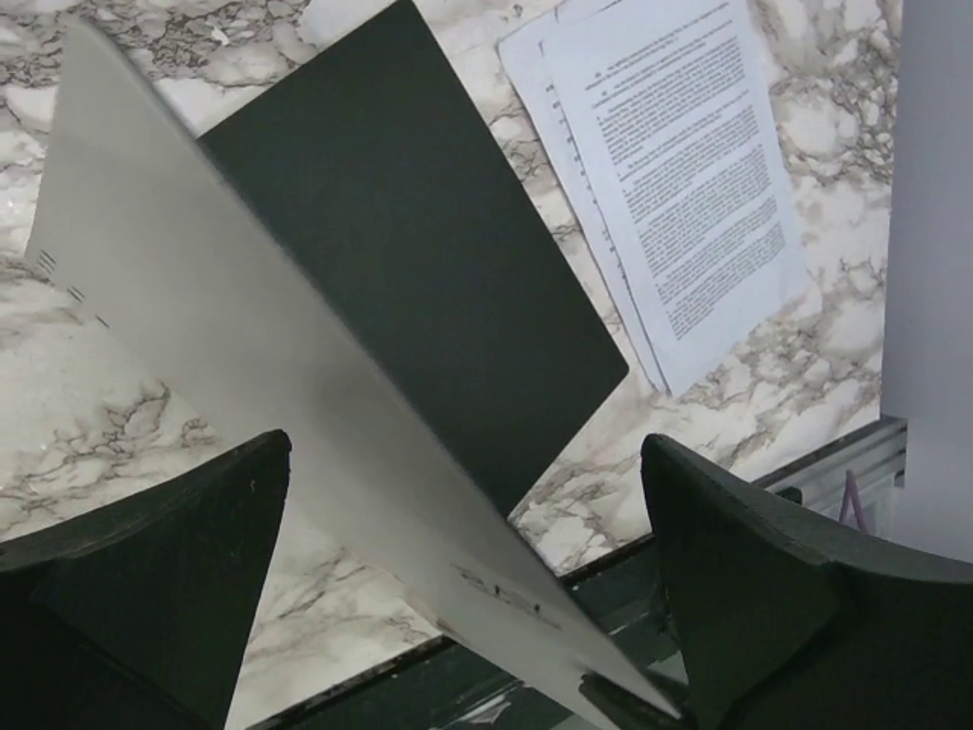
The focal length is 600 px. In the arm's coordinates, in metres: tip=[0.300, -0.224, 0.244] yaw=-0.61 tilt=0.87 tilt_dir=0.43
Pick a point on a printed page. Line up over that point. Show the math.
Printed page: pixel (660, 87)
Spot straight below the gripper: (276, 351)
Error right in the picture: about 0.286 m
Error up in the picture: about 0.186 m
Picture right, in the arm's axes = (cos(yaw), sin(yaw)) = (cos(-0.61), sin(-0.61)) = (0.820, -0.573)
Picture up, in the arm's axes = (-sin(yaw), cos(yaw)) = (0.573, 0.820)
Move = error right * picture right + error up * picture up = 0.286 * (0.820, -0.573) + 0.186 * (0.573, 0.820) = (0.341, -0.011) m
Target = tip + move = (0.300, -0.224) + (0.341, -0.011) = (0.641, -0.235) m
Distance to move = sqrt(0.341^2 + (-0.011)^2) = 0.341 m
Already lined up (within 0.02 m)? 0.341 >= 0.02, so no
